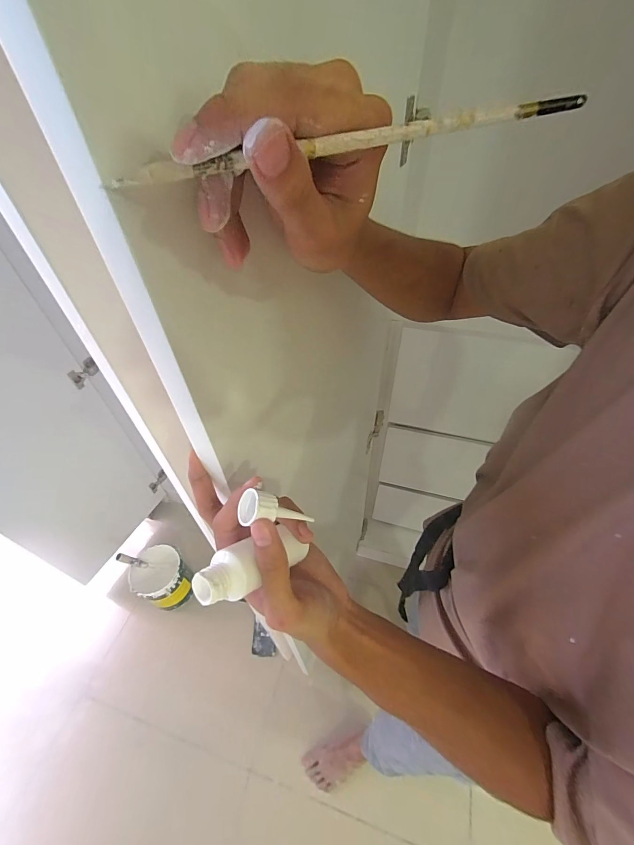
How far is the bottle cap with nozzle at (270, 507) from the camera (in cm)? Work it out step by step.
Opposite edges: (239, 523), (314, 519)
Real span across the view ≈ 5.0 cm
Span in pixels = √((314 - 239)² + (523 - 519)²) = 75 px
Focal length ≈ 340 px
Depth = focal length × real span / span in pixels = 340 × 5.0 / 75 = 22.7 cm
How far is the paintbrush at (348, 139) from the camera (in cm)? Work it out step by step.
Opposite edges: (110, 182), (582, 106)
Real span across the view ≈ 19.1 cm
Span in pixels = √((582 - 110)² + (182 - 106)²) = 478 px
Depth = focal length × real span / span in pixels = 340 × 19.1 / 478 = 13.6 cm
